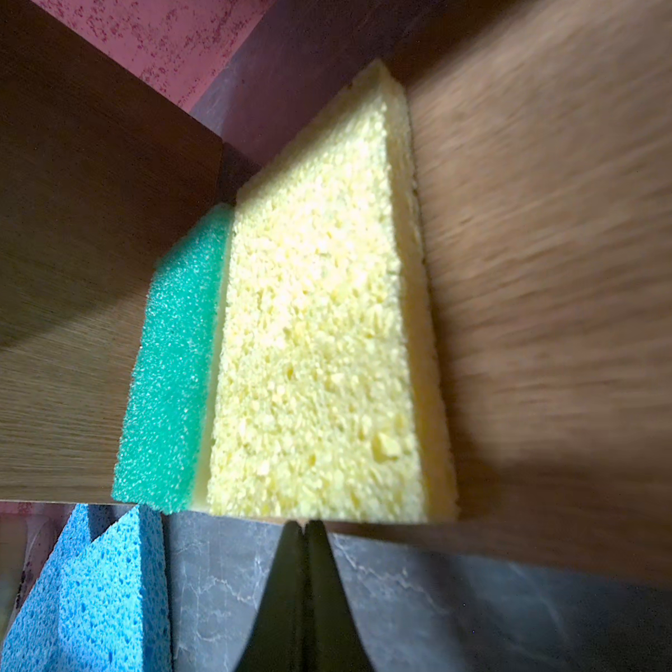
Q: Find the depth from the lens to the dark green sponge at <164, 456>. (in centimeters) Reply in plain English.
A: Looking through the camera, the dark green sponge at <164, 456> is about 14.2 centimeters away.
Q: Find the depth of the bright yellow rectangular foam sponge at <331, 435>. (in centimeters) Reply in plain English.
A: Looking through the camera, the bright yellow rectangular foam sponge at <331, 435> is about 9.0 centimeters away.
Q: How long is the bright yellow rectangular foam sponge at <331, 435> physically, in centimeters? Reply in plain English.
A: The real-world length of the bright yellow rectangular foam sponge at <331, 435> comes to approximately 12.0 centimeters.
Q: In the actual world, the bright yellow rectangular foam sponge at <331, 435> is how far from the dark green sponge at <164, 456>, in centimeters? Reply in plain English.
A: The estimated distance from the dark green sponge at <164, 456> to the bright yellow rectangular foam sponge at <331, 435> is 8.0 centimeters.
